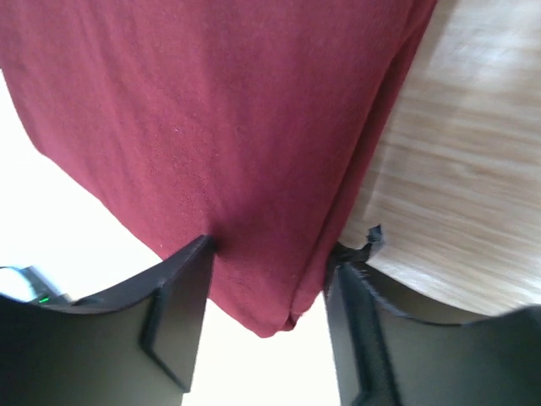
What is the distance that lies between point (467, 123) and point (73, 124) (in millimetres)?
201

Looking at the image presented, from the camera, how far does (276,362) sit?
0.217 metres

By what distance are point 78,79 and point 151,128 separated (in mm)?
64

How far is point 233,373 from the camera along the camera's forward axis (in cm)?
26.4

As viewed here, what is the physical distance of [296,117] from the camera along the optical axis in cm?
11.0

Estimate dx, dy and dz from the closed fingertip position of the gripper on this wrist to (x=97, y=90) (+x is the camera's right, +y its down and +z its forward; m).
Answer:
(-0.086, -0.075, 0.017)

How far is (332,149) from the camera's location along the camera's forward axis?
0.354 ft

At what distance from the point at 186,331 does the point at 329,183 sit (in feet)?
0.218

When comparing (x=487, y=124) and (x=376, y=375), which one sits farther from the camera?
(x=487, y=124)

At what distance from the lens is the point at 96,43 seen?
0.152m

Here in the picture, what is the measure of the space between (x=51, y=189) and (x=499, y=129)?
15.39 inches

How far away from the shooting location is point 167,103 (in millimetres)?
139

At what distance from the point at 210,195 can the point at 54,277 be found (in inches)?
18.96

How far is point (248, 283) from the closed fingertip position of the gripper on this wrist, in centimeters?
2.0

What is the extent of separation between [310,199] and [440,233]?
0.048 metres

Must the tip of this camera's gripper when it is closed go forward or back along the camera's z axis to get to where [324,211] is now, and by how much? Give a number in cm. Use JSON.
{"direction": "back", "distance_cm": 3.1}

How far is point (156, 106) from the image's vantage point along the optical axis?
0.470 feet

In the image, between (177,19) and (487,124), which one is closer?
(487,124)

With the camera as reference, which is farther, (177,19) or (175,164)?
(175,164)

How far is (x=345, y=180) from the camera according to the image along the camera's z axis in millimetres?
115

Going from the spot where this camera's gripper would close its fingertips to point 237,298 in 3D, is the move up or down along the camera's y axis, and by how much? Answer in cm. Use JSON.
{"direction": "down", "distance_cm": 2.8}

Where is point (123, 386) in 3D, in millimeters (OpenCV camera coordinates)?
(-30, 38, 67)

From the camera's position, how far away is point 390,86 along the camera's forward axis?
3.91 inches

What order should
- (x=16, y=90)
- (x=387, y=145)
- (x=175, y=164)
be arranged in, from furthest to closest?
(x=16, y=90), (x=175, y=164), (x=387, y=145)

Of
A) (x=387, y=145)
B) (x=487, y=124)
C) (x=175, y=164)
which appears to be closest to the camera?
(x=487, y=124)

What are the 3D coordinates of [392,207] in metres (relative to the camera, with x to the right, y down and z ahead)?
(0.045, 0.002, 0.124)

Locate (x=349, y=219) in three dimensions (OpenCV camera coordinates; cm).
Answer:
(3.2, 0.7, 13.8)
